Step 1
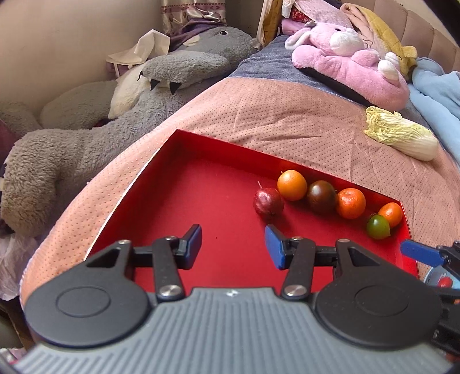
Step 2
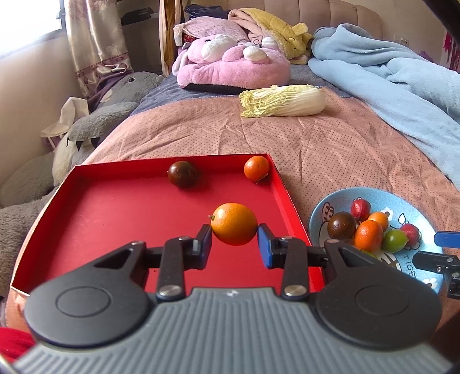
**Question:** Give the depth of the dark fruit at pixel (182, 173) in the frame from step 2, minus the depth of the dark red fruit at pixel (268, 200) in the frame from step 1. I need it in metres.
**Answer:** 0.087

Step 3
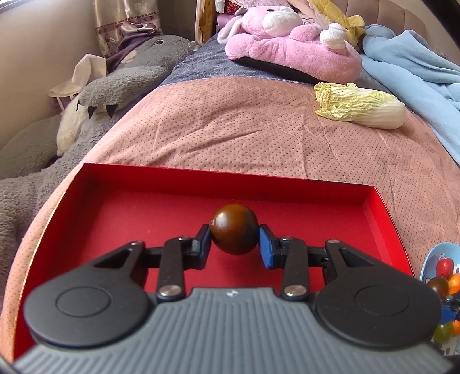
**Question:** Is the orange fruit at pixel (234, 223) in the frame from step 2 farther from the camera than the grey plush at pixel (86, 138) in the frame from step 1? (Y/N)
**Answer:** N

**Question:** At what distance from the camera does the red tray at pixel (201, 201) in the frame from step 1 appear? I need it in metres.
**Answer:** 0.226

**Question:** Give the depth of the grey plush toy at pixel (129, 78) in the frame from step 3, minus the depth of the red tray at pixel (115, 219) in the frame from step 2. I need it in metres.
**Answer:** 0.366

